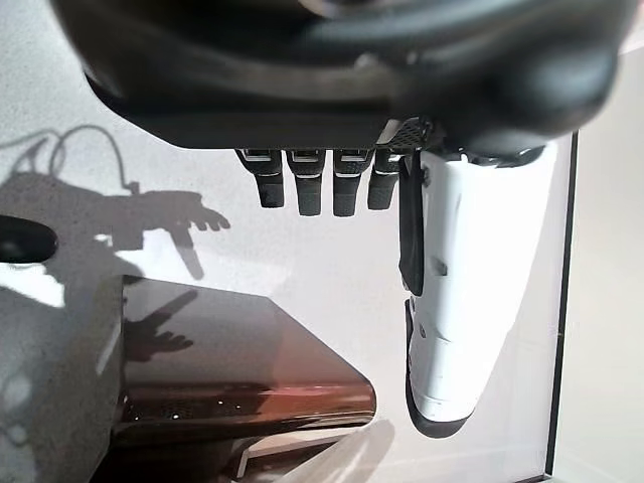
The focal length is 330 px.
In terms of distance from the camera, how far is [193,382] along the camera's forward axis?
0.32 m

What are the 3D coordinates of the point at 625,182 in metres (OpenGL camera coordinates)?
(1.282, 0.244, -1.390)

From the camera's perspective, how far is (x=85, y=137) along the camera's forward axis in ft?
1.86

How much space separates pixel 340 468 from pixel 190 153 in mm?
883

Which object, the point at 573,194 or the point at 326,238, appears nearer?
the point at 326,238

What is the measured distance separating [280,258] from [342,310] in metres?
0.23

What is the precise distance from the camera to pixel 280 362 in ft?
1.39

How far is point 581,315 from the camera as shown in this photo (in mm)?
1470

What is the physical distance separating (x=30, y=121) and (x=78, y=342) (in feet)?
1.23

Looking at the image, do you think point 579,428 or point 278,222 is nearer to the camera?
point 278,222

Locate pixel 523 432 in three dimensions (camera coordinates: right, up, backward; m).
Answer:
(0.880, -0.858, -1.458)

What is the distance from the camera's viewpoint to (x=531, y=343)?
4.840 ft

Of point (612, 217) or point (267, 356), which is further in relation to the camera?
point (612, 217)

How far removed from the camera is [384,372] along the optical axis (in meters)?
0.97

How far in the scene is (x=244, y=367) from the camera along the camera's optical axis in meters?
0.38

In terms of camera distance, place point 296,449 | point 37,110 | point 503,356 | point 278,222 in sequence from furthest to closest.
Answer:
point 503,356
point 278,222
point 37,110
point 296,449

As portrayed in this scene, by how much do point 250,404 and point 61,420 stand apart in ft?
1.51

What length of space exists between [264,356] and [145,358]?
140 millimetres

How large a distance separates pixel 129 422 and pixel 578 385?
5.833 feet

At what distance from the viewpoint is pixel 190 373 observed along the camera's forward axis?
33.5cm

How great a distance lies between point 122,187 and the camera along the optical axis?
599mm

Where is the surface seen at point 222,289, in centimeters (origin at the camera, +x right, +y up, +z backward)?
(-22.1, -10.7, -70.4)

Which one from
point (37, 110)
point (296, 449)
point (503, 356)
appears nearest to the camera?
point (296, 449)
